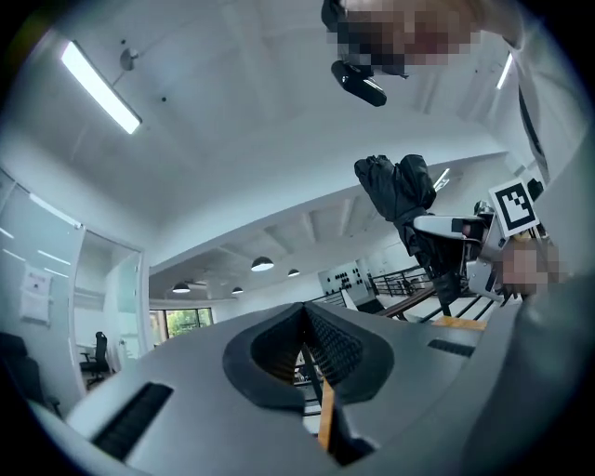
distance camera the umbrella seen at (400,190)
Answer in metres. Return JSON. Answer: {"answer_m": 0.20}
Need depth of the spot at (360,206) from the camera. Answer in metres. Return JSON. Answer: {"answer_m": 4.90}
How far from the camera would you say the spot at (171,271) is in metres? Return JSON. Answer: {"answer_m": 3.72}
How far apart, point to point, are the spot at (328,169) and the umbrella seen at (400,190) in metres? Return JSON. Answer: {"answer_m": 1.37}
